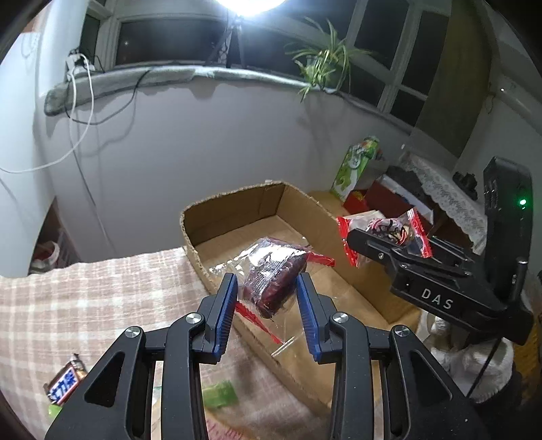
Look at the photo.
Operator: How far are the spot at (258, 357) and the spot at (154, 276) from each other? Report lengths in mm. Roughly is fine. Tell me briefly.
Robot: Looks like 142 millimetres.
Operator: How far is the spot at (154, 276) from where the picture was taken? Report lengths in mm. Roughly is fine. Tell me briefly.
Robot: Close to 206 millimetres.
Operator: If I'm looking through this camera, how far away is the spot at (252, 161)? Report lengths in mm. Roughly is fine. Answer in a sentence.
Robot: I'd say 649 millimetres.
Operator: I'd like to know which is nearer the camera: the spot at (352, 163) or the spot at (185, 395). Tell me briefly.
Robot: Going with the spot at (185, 395).
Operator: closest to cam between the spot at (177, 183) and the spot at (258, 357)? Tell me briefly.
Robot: Looks like the spot at (258, 357).
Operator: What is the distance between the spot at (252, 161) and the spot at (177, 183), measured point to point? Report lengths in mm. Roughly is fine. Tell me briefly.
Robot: Just about 247 millimetres.
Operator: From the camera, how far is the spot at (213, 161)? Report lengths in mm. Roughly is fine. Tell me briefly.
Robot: Somewhere near 588 millimetres.
